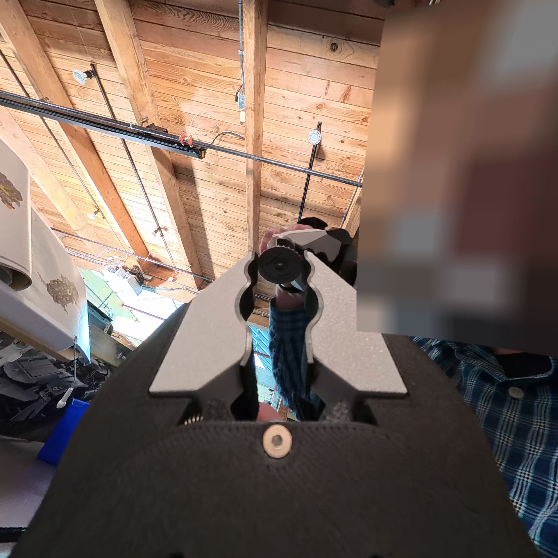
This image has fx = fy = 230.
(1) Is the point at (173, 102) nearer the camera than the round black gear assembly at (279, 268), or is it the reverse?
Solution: The round black gear assembly at (279, 268).
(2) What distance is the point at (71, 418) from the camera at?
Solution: ~47 cm.
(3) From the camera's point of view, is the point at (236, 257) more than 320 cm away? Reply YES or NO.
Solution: YES.
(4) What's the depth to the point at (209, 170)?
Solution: ~300 cm.
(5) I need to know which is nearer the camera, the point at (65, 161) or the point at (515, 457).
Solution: The point at (515, 457).
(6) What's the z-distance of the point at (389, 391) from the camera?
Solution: ~6 cm.
